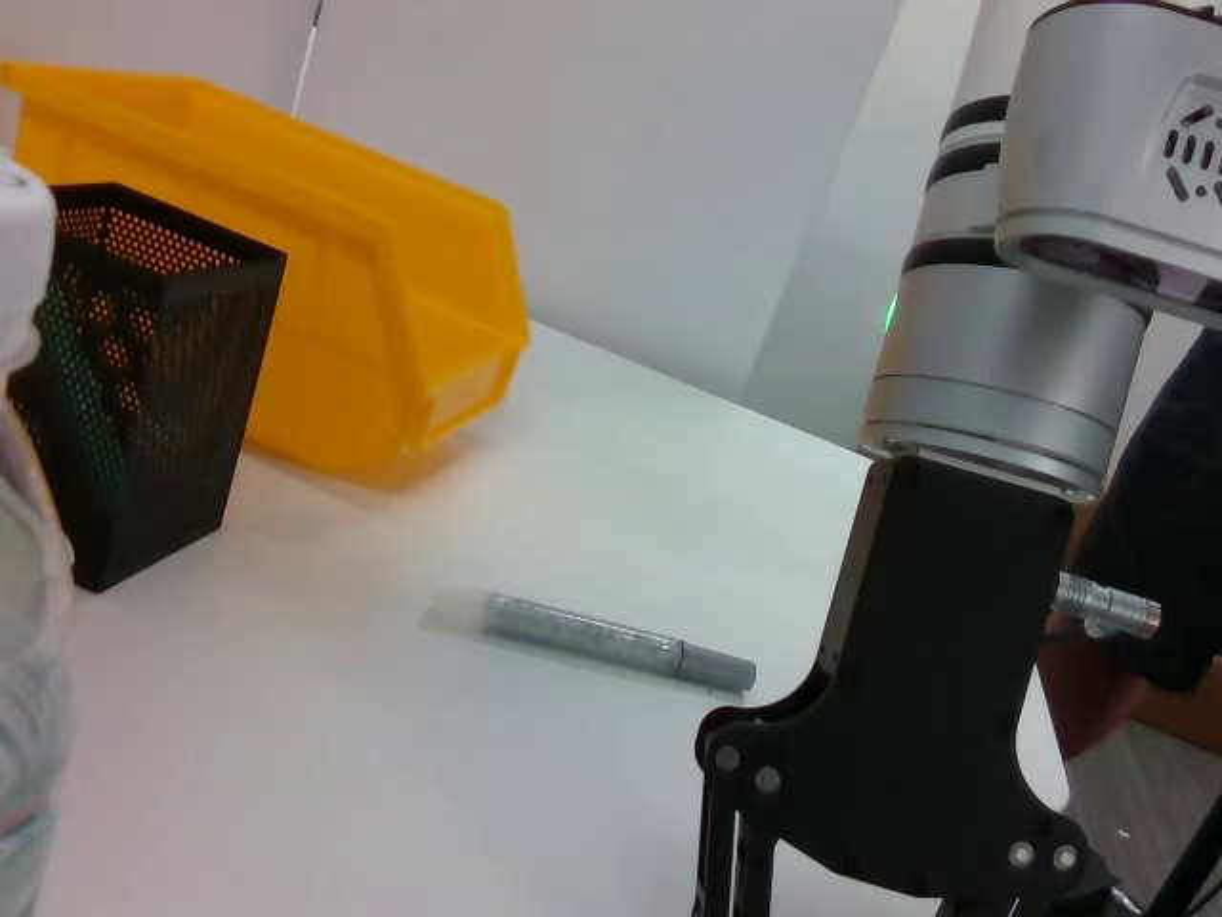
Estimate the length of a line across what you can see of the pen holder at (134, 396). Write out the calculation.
True size ≈ 13.3 cm
Edges: (85, 586), (173, 209)
Size in pixels = √((173 - 85)² + (586 - 209)²) = 387 px
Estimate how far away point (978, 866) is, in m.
0.254
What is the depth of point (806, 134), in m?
0.829
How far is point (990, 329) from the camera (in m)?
0.252
